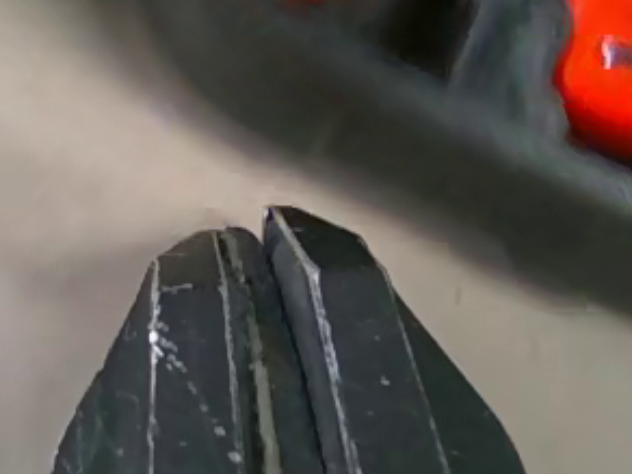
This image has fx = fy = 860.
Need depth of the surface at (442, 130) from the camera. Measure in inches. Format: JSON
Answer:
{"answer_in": 3.8}
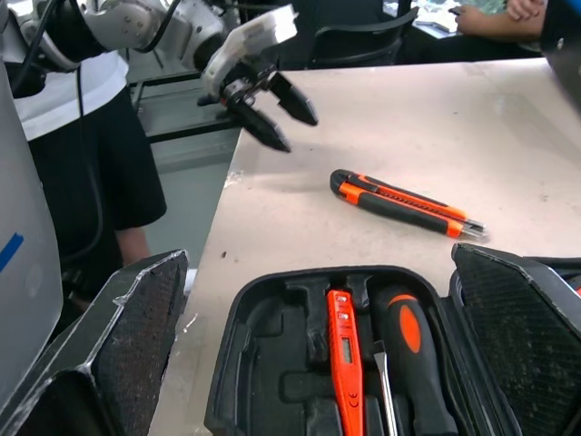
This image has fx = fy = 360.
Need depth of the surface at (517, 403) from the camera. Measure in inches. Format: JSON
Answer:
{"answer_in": 2.9}
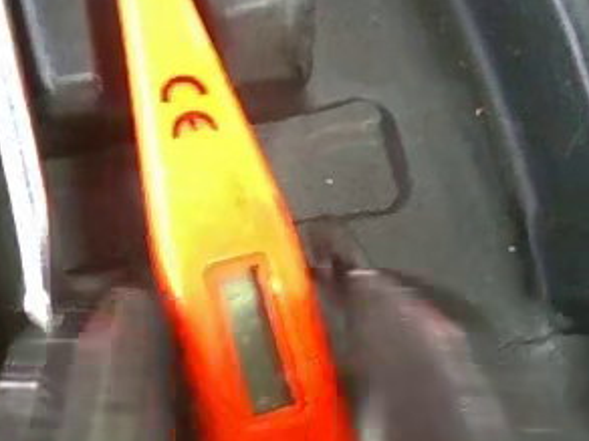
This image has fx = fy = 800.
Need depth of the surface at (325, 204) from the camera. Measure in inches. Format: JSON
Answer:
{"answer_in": 4.8}
